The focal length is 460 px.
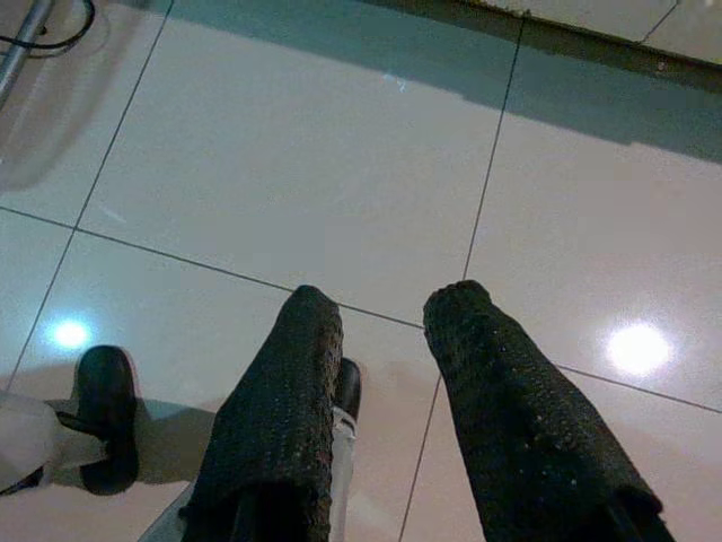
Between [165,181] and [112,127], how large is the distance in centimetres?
12.4

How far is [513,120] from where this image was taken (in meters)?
0.705

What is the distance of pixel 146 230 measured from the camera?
67.1 cm

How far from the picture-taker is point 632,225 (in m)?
0.669

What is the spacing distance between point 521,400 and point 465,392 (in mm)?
19

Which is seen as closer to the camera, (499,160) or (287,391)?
(287,391)

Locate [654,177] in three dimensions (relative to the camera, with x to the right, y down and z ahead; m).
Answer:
(0.444, -0.132, 0.679)

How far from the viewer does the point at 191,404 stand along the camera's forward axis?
2.046 ft

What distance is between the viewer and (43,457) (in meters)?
0.419

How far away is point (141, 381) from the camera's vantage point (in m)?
0.630

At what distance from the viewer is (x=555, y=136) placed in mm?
695

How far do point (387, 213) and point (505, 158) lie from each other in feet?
0.669

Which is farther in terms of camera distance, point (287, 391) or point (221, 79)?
point (221, 79)

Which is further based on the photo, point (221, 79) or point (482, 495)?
point (221, 79)

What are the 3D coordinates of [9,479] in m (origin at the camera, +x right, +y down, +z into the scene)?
(-0.302, 0.183, 0.389)

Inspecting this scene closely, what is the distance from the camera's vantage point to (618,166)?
0.680m

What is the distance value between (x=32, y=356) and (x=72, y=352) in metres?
0.059

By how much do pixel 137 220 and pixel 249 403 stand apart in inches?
27.25

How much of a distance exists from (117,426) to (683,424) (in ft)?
2.515

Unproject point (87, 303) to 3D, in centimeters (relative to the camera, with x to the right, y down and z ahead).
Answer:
(-39.4, 5.4, 65.1)

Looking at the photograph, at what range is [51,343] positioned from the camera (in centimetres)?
64.2
